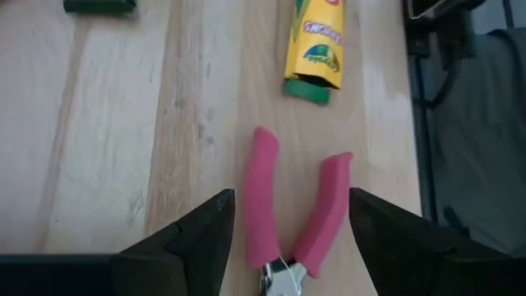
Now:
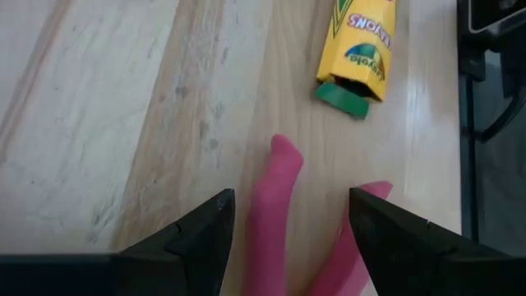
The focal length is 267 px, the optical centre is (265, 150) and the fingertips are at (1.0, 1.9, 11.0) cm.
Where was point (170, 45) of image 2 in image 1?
[165, 69]
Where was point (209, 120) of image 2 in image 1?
[204, 122]
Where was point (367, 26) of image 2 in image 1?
[319, 30]
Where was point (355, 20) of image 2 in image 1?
[309, 27]
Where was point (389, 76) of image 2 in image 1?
[344, 66]
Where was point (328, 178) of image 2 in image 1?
[304, 152]
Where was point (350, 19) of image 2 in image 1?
[305, 26]
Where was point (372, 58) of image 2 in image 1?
[326, 56]
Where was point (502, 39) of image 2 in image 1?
[437, 21]
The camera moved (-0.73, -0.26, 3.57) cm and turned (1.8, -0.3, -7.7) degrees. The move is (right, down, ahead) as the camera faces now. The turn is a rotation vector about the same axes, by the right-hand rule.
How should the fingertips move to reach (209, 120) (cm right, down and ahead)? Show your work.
Match in image 1: (204, 122)
Lens distortion: small
Corrected for the turn = (204, 122) rotated by (-1.8, 0.3, 7.7) degrees = (209, 123)
Shift in y = 123 − 120 = 3 px, too small to triangulate
Depth ≈ 12.2 cm
Right of the camera = (x − centre x) × depth ÷ focal length = (209 − 265) × 12.2 ÷ 267 = -2.6 cm
Down from the camera = (y − centre y) × depth ÷ focal length = (120 − 150) × 12.2 ÷ 267 = -1.4 cm
From the fingertips = (right, down, depth) − fingertips = (-2.6, -1.4, 12.2) − (1.0, 1.9, 11.0) = (-3.6, -3.3, 1.2) cm
Between the fingers? no
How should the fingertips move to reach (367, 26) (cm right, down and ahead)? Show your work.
Match in image 1: (319, 30)
Lens distortion: small
Corrected for the turn = (319, 30) rotated by (-1.8, 0.3, 7.7) degrees = (335, 48)
Shift in x = 335 − 367 = -32 px
Pixels from centre = 335 − 265 = 70 px
Depth = (focal length × move right − pixels from centre × move ahead) ÷ shift = (267 × (-0.73) − 70 × 3.57) ÷ (-32) = (-194.91 − 249.9) ÷ (-32) = -444.81 ÷ (-32) = 13.9 cm
Right of the camera = (x − centre x) × depth ÷ focal length = (367 − 265) × 13.9 ÷ 267 = 5.3 cm
Down from the camera = (y − centre y) × depth ÷ focal length = (26 − 150) × 13.9 ÷ 267 = -6.5 cm
From the fingertips = (right, down, depth) − fingertips = (5.3, -6.5, 13.9) − (1.0, 1.9, 11.0) = (4.3, -8.4, 2.9) cm
Between the fingers? no
